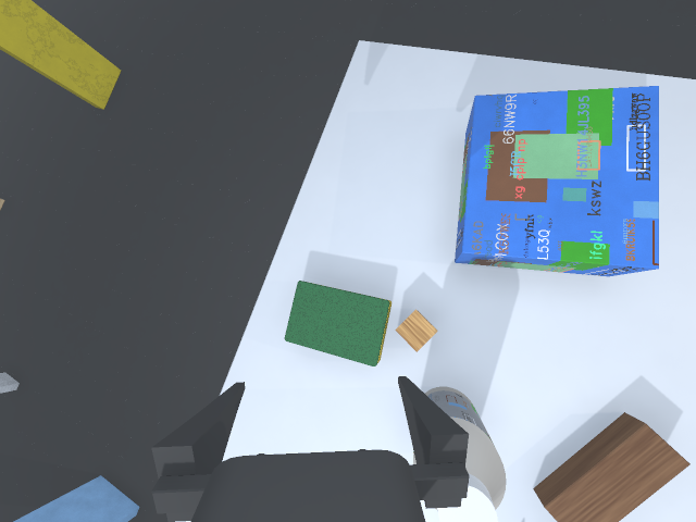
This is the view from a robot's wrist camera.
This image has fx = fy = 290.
the block seen at (610,474) camera range = 230 millimetres
direct distance the block seen at (610,474)–the sponge seen at (338,322) = 255 millimetres
true distance the bottle seen at (476,463) to the box seen at (562,182) = 223 millimetres
depth of the bottle seen at (476,463) = 177 millimetres
real distance the cube seen at (415,330) to the point at (647,258) = 185 millimetres
